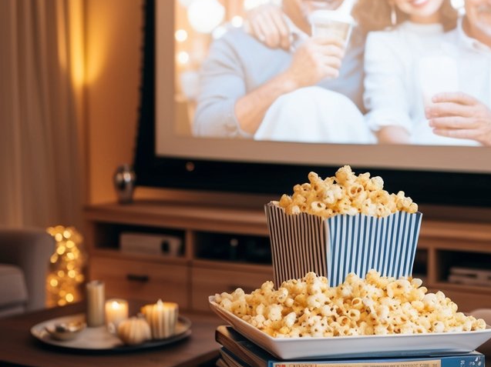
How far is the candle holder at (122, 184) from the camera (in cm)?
528.1
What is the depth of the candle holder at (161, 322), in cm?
320.3
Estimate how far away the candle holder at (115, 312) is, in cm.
335.0
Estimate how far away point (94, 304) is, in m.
3.354
